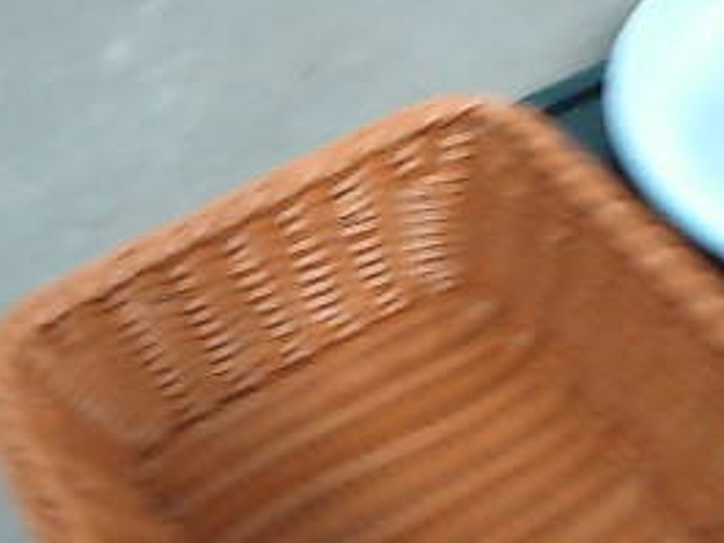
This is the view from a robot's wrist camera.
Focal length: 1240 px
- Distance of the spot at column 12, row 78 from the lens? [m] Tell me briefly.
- That's 0.559 meters.
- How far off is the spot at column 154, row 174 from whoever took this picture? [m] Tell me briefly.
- Somewhere near 0.506 meters.
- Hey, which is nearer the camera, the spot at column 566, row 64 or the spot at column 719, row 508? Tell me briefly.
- Pretty sure it's the spot at column 719, row 508.
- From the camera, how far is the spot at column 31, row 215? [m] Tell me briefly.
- I'd say 0.500 meters.
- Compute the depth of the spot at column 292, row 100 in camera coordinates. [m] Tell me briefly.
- Roughly 0.524 meters from the viewpoint.
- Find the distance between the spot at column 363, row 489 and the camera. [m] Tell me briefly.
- 0.388 meters.
